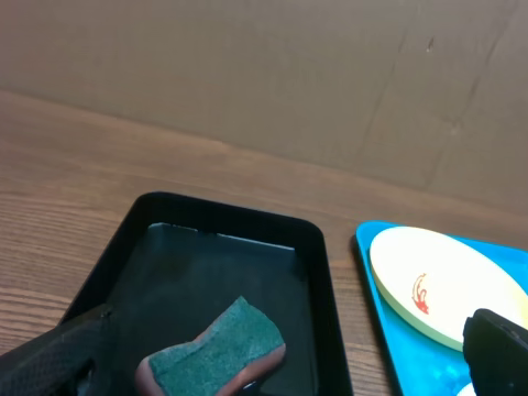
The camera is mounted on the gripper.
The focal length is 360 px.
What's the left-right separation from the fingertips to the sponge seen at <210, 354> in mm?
Left 55 mm.
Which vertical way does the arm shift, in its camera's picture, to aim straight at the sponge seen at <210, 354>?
Down.
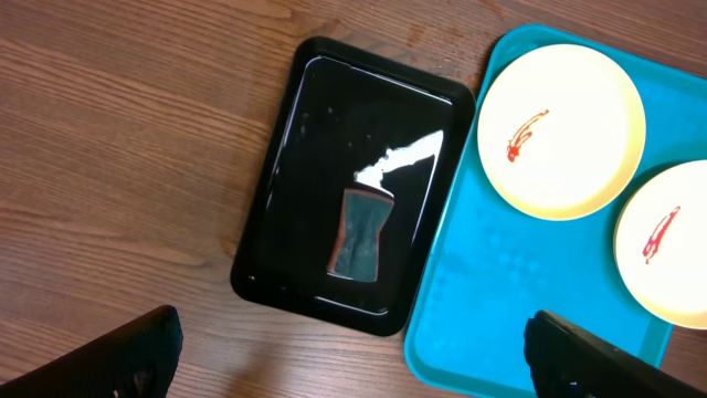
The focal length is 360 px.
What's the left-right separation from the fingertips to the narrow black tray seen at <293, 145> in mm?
Left 66 mm.
